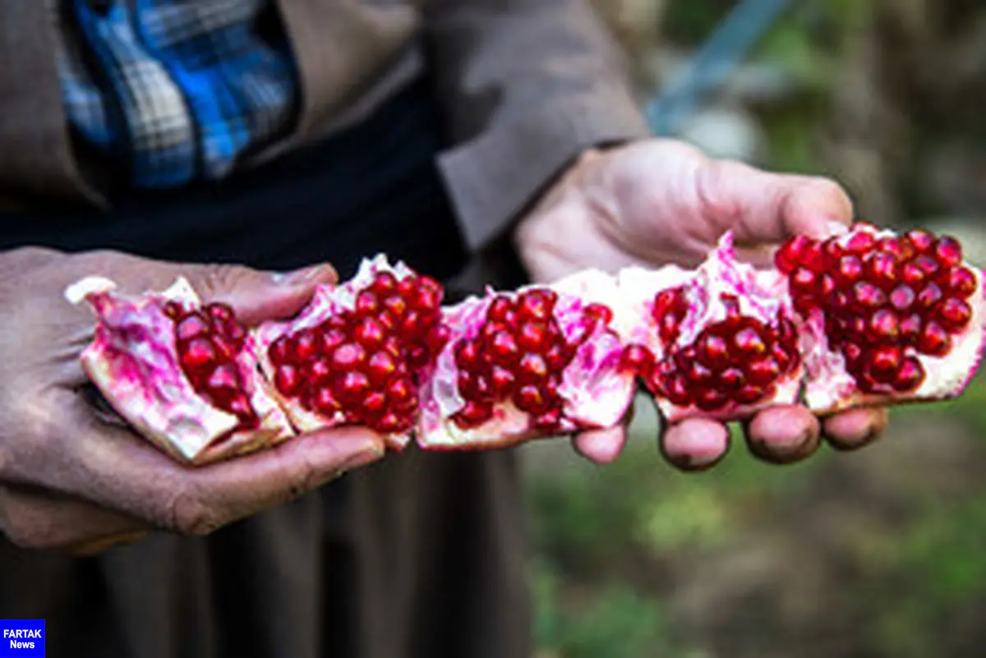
(1) is the pomegranate segment located at 179,371 over 3 cm wide
Write 1 for yes and 0 for no.
Solution: 1
(2) What is the longest measurement of the pomegranate segment located at 179,371? Use centimeters. Answer in a sentence.
Solution: The true length of the pomegranate segment located at 179,371, not its pixel size, is 7.2 cm.
